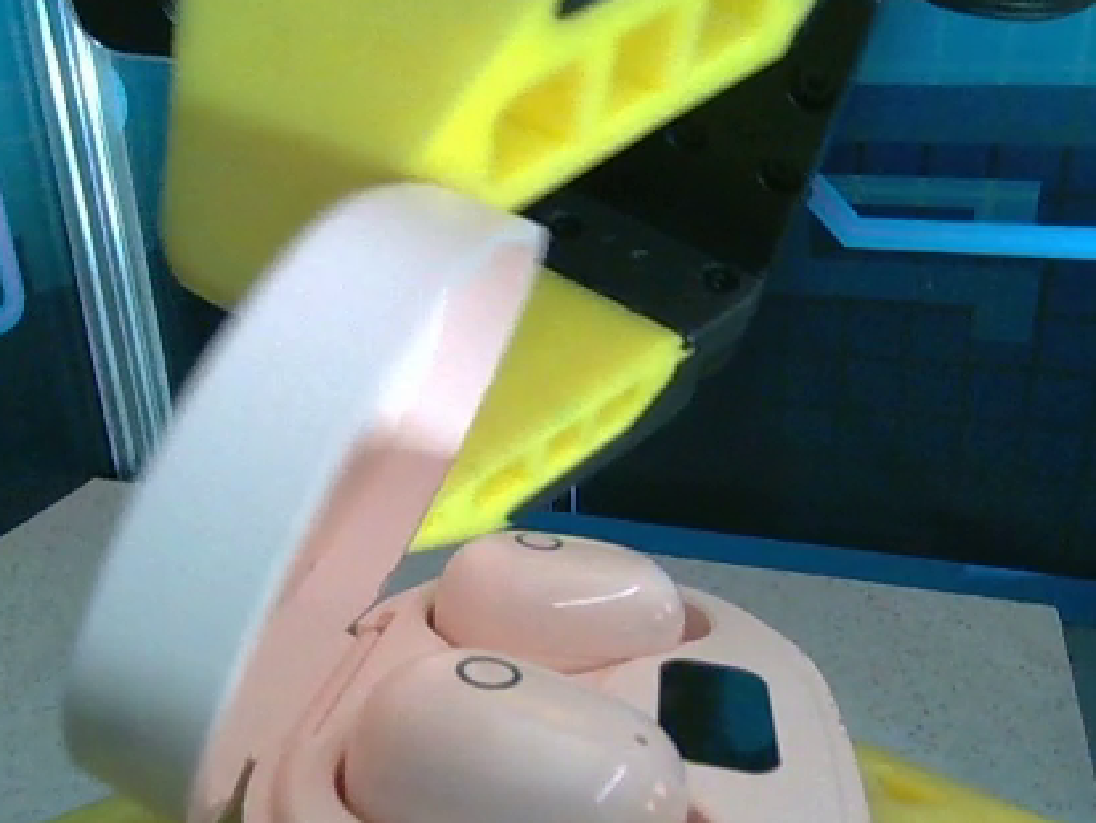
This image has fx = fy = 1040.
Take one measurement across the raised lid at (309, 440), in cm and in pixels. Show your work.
Actual size ~ 4.1 cm
Endpoints: (133, 794), (436, 188)
Apparent size = sqrt((436 - 133)**2 + (794 - 188)**2) = 678 px
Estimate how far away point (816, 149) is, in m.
0.142
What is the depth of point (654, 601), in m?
0.081
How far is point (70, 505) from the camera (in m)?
0.775
